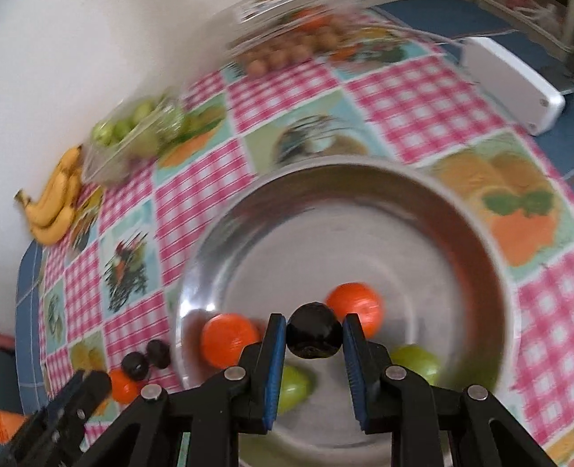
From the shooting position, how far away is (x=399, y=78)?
24.0 cm

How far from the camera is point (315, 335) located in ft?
0.38

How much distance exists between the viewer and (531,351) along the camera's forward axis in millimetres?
118

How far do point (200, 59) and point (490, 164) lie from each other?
0.43 meters

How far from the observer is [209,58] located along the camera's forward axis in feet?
1.20

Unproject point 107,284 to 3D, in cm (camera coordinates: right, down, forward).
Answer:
(-23.4, 6.0, 29.4)

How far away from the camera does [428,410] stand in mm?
55

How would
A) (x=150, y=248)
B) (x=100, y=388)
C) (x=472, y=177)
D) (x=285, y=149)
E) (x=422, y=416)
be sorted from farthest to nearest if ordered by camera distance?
(x=150, y=248) → (x=285, y=149) → (x=472, y=177) → (x=100, y=388) → (x=422, y=416)

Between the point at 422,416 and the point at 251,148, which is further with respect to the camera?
the point at 251,148

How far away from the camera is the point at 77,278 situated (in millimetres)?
331

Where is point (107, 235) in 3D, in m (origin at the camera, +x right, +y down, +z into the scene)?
(-0.252, -0.001, 0.324)

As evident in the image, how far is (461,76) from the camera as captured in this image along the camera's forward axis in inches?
8.53

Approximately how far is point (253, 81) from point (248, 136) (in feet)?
0.38

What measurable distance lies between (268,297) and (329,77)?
243 mm

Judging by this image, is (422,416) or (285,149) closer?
(422,416)

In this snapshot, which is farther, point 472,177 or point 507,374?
point 472,177

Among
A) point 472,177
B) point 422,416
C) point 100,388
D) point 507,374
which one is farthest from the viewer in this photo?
point 472,177

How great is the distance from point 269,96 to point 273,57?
69 millimetres

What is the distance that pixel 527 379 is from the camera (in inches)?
4.38

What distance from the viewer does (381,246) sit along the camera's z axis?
0.19 meters

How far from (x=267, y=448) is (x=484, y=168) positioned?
0.911 ft

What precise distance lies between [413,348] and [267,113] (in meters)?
0.27

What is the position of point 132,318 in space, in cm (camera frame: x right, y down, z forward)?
(-17.2, 8.9, 25.6)
